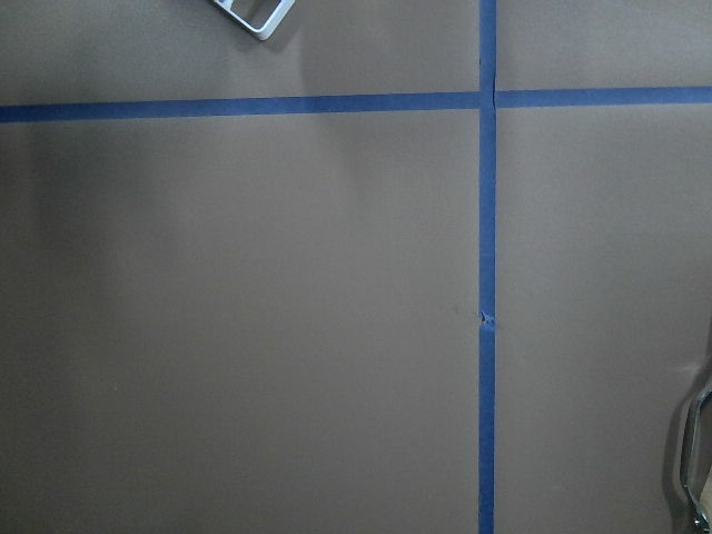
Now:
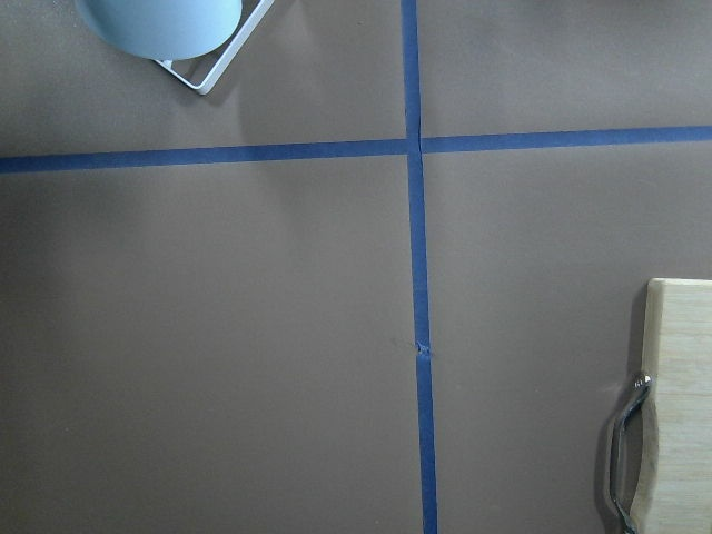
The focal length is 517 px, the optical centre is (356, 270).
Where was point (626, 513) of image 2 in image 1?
[697, 500]
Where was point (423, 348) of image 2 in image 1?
[487, 318]
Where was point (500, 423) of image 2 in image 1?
[565, 400]
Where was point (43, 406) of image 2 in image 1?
[92, 364]
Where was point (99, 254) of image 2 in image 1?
[151, 208]
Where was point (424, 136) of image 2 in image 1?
[499, 89]
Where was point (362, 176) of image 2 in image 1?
[429, 131]
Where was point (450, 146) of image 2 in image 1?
[526, 100]
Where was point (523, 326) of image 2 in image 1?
[596, 298]
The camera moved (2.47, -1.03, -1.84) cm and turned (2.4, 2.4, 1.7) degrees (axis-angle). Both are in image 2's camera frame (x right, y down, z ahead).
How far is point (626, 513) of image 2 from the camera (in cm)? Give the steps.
Same point in image 1: (697, 500)
Lens distortion: small
With the camera's turn undone = (697, 500) rotated by (-2.4, -2.4, -1.7) degrees = (680, 510)
Shift in x = 680 − 626 = 54 px
Pixels from centre = 680 − 356 = 324 px
Depth = (focal length × move right − pixels from centre × move ahead) ÷ shift = (517 × 2.47 − 324 × (-1.84)) ÷ 54 = (1276.99 − (-596.16)) ÷ 54 = 1873.15 ÷ 54 = 34.7 cm
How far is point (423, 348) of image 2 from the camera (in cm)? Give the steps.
Same point in image 1: (487, 318)
Lens distortion: small
With the camera's turn undone = (487, 318) rotated by (-2.4, -2.4, -1.7) degrees = (466, 336)
Shift in x = 466 − 423 = 43 px
Pixels from centre = 466 − 356 = 110 px
Depth = (focal length × move right − pixels from centre × move ahead) ÷ shift = (517 × 2.47 − 110 × (-1.84)) ÷ 43 = (1276.99 − (-202.4)) ÷ 43 = 1479.39 ÷ 43 = 34.4 cm
